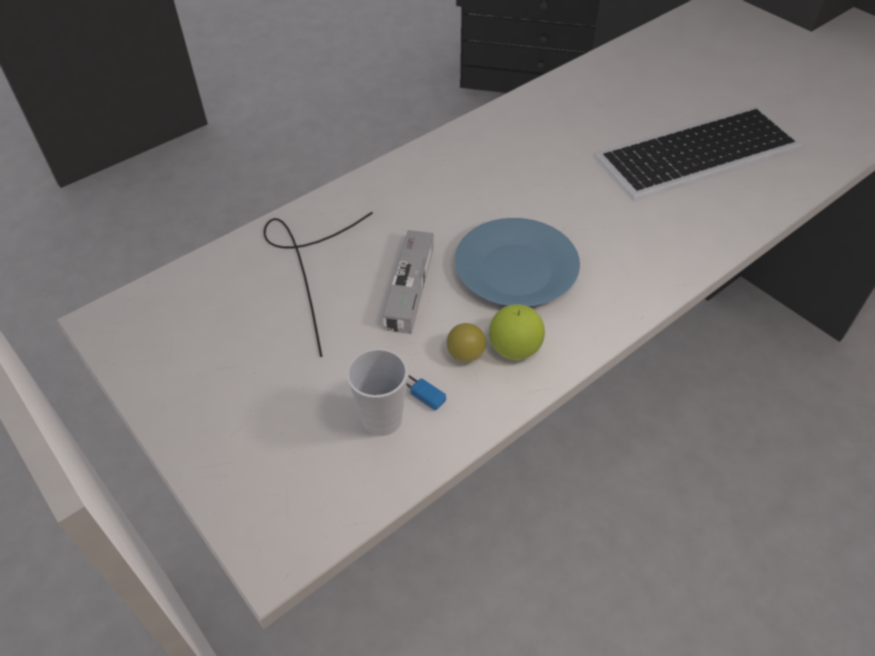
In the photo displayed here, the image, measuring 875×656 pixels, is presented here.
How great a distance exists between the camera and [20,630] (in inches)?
69.27

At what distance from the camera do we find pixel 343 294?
121.8 centimetres

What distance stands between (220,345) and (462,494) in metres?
0.983

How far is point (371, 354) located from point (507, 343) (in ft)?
0.648

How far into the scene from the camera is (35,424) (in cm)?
61.2

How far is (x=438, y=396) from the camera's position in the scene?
107.1 centimetres

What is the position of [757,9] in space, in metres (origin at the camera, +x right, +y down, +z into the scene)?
(0.722, -0.718, 1.769)

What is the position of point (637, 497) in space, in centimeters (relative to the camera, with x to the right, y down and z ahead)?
(49.9, 42.4, 196.1)

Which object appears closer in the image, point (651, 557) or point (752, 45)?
point (752, 45)

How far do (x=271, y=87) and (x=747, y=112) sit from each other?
2143 millimetres

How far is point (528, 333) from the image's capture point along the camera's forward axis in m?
1.081

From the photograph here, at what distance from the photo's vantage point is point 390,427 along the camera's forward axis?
3.405 ft

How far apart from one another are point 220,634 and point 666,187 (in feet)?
4.393

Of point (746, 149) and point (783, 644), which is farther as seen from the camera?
point (783, 644)

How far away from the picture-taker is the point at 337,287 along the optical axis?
122.7 cm

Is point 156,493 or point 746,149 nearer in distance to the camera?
point 746,149

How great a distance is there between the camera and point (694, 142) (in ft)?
4.710

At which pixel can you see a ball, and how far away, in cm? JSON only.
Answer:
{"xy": [466, 342], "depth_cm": 108.9}
